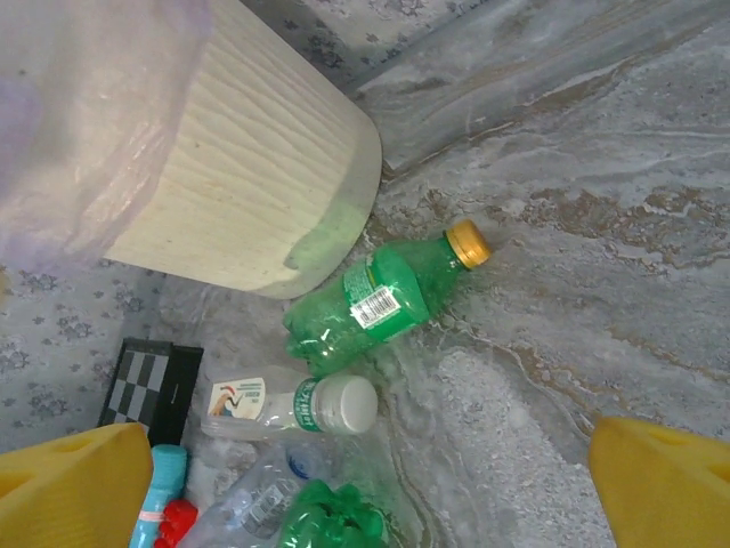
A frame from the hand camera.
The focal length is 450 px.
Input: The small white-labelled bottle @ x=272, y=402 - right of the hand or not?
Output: No.
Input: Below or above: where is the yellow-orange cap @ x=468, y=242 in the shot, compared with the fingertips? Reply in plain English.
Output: In the shot, the yellow-orange cap @ x=468, y=242 is above the fingertips.
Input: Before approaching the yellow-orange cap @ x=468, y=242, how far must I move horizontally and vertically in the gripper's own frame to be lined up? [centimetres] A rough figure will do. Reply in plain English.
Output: To line the gripper up with the yellow-orange cap @ x=468, y=242 in its own frame, it should move 6 cm to the right and 3 cm down.
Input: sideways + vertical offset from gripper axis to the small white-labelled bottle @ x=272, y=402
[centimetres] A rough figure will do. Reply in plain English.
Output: The sideways and vertical offset from the gripper's axis to the small white-labelled bottle @ x=272, y=402 is 7 cm to the left and 16 cm down.
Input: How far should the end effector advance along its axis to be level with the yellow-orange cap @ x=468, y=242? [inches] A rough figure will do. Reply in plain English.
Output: The forward distance from the fingertips along the gripper's axis to the yellow-orange cap @ x=468, y=242 is 8 in.
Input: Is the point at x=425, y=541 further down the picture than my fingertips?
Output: Yes.
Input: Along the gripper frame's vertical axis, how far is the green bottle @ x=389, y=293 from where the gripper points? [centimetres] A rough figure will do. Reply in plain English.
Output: The up/down move of the end effector in its own frame that lines it up with the green bottle @ x=389, y=293 is 6 cm down.
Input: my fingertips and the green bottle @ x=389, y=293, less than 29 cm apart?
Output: Yes.
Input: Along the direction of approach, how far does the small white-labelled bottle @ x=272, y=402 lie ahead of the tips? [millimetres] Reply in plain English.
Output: The remaining forward travel before the fingers are even with the small white-labelled bottle @ x=272, y=402 is 191 mm.
